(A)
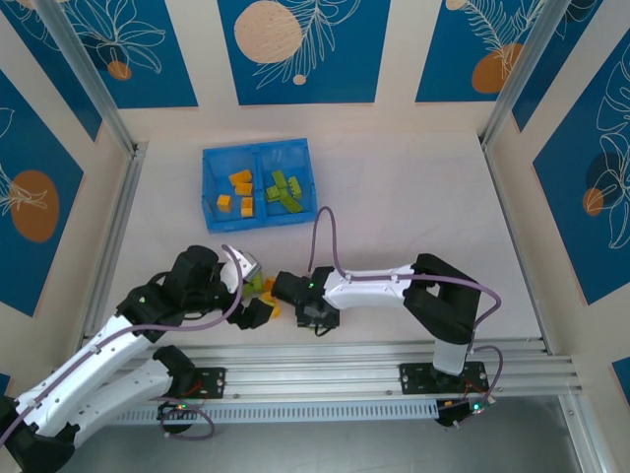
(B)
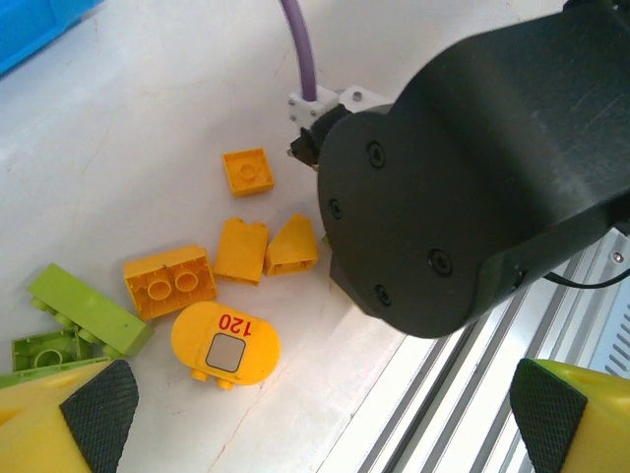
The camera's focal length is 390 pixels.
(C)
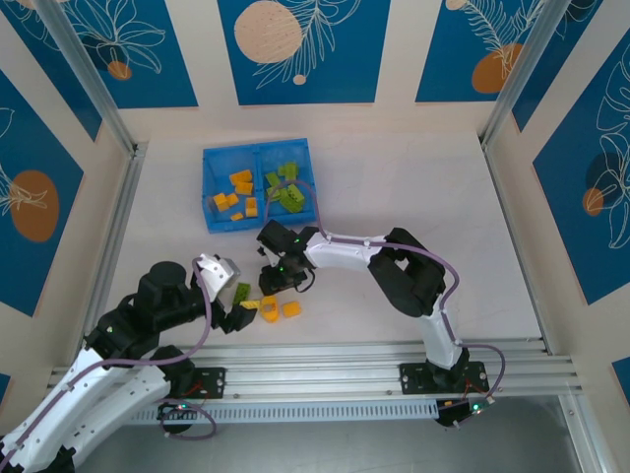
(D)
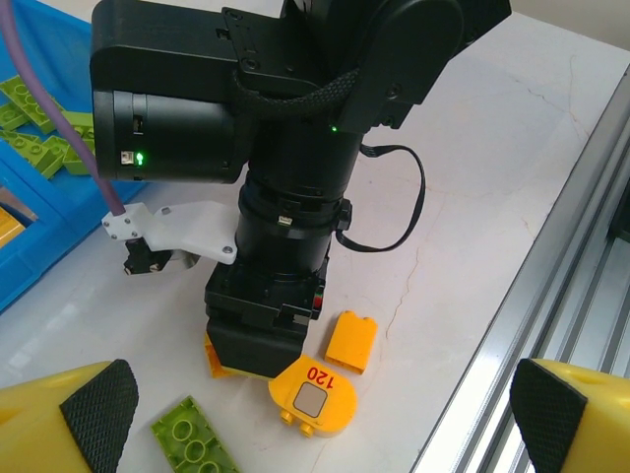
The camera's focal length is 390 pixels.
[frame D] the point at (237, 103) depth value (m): 0.150
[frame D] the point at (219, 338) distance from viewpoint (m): 0.231
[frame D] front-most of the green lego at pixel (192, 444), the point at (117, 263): green lego at pixel (192, 444)
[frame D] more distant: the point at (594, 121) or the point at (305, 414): point at (594, 121)
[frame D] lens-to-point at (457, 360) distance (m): 0.309
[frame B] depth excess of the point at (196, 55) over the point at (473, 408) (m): 0.050
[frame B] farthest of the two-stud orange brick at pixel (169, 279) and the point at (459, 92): two-stud orange brick at pixel (169, 279)
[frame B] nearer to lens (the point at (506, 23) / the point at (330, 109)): point at (330, 109)
